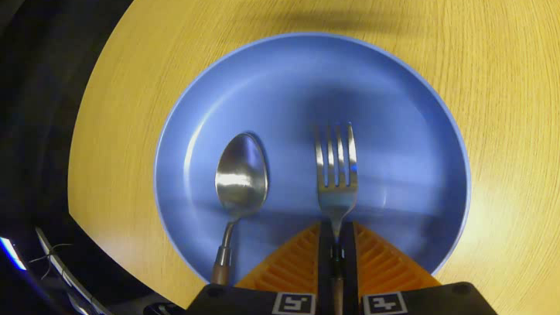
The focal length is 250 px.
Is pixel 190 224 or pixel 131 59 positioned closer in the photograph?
pixel 190 224

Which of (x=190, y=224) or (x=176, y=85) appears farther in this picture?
(x=176, y=85)

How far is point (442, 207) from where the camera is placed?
0.120 metres

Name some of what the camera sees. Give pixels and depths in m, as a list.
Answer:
- fork [336, 173]: 0.150 m
- plate [303, 73]: 0.164 m

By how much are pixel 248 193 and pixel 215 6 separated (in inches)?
8.62

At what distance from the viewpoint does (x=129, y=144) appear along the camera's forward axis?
0.243 metres

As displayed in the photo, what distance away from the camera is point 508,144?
0.385 feet

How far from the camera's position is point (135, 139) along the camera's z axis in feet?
0.783

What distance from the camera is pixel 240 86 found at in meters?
0.179

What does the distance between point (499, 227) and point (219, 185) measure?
19.6cm

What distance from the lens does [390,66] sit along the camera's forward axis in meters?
0.130

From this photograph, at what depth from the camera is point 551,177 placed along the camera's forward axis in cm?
9.9

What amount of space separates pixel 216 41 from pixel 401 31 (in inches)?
6.48

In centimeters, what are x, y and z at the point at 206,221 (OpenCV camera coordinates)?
(-5.8, 5.6, 18.4)

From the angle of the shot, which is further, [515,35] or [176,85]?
[176,85]

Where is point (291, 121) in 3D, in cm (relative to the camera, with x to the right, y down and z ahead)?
(0.8, -2.7, 16.9)

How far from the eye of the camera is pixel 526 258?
0.101 m
